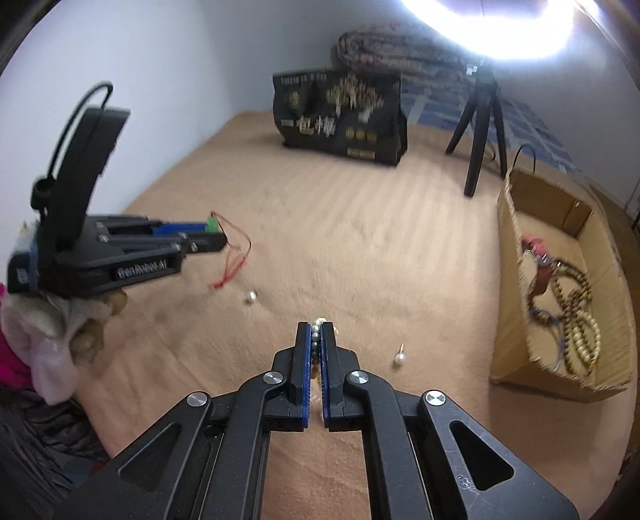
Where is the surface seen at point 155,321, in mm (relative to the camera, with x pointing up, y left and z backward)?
(-65, 187, -241)

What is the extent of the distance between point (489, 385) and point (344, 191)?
0.933 ft

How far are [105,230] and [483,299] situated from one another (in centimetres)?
32.8

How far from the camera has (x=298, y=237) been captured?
11.05 inches

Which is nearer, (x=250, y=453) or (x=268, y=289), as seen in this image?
(x=250, y=453)

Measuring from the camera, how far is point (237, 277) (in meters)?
0.260

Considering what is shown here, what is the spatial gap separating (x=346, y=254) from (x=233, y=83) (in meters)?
0.637

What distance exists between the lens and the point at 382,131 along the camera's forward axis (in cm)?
31.3

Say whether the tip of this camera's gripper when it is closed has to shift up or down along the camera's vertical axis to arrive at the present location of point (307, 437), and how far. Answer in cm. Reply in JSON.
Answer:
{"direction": "down", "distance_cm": 9.2}

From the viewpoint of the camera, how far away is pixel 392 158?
0.339 meters

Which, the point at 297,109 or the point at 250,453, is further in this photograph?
the point at 297,109

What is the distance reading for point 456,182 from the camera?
12.16 inches

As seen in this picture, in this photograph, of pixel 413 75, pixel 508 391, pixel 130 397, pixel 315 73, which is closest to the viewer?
pixel 508 391

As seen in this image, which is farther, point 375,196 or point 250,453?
point 375,196

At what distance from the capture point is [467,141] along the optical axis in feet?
1.266

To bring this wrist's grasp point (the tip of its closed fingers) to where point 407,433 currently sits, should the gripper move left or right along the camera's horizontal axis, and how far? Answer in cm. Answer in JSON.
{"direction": "right", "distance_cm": 2.3}

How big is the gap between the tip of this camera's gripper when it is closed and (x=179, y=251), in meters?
0.099

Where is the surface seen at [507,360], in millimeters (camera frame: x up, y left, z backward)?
(-69, -142, -129)

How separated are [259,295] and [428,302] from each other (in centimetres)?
16.2

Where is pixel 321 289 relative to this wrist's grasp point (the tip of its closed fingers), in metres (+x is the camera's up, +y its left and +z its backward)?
(0.014, -0.005, -0.103)

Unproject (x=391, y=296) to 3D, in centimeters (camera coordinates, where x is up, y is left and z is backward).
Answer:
(-2.8, -7.0, -21.5)

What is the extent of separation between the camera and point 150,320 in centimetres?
24.3

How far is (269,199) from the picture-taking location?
13.28 inches

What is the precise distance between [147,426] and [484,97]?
1.836 feet

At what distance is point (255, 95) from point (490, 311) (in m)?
0.799

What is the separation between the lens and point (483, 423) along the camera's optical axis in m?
0.129

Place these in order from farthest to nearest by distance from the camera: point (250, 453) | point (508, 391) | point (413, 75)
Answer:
point (413, 75)
point (508, 391)
point (250, 453)
